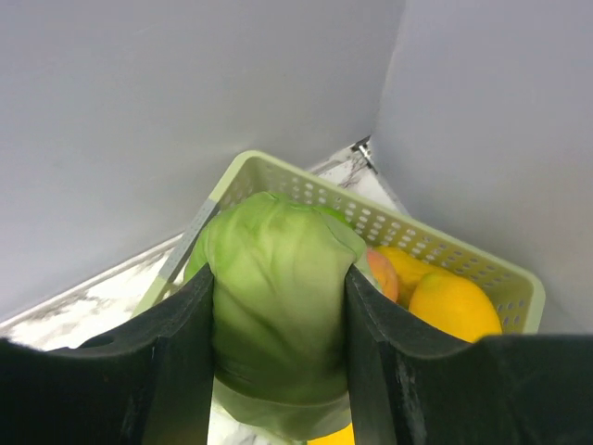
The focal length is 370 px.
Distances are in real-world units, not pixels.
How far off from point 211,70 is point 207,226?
162 millimetres

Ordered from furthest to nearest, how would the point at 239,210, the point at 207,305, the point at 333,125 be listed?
the point at 333,125
the point at 239,210
the point at 207,305

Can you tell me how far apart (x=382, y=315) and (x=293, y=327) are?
31mm

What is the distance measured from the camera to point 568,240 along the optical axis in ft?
0.865

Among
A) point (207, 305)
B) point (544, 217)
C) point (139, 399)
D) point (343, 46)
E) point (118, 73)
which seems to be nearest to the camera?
point (139, 399)

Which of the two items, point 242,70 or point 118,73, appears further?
point 242,70

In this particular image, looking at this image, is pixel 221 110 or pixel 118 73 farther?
pixel 221 110

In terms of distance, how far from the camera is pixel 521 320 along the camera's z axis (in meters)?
0.297

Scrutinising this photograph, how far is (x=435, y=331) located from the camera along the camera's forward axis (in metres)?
0.079

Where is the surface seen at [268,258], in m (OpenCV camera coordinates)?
(-0.010, 0.010, 0.113)

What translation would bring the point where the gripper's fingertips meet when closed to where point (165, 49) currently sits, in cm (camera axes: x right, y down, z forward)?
(-7.6, -12.7, 7.3)

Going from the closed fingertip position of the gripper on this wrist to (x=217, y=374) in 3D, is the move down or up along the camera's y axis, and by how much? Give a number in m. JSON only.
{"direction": "down", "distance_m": 0.028}

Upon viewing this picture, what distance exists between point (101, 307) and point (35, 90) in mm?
250

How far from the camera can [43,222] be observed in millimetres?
295

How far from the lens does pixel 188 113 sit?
0.276 m

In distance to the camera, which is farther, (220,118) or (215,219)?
(220,118)

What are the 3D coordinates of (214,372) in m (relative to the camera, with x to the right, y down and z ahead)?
(-0.027, 0.046, 0.114)

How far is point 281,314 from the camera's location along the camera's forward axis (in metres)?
0.109

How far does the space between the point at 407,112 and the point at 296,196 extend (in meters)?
0.140

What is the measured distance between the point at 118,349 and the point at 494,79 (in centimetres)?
28.5

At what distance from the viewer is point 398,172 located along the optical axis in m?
0.431

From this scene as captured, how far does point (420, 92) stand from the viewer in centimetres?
33.3

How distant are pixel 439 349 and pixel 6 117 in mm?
256

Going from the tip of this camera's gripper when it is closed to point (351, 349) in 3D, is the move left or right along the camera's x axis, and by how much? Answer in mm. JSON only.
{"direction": "right", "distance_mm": 22}

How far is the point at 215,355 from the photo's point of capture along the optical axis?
4.44 inches

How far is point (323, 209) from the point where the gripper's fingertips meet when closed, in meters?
0.216

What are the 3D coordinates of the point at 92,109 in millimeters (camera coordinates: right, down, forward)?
(-133, -74, 231)
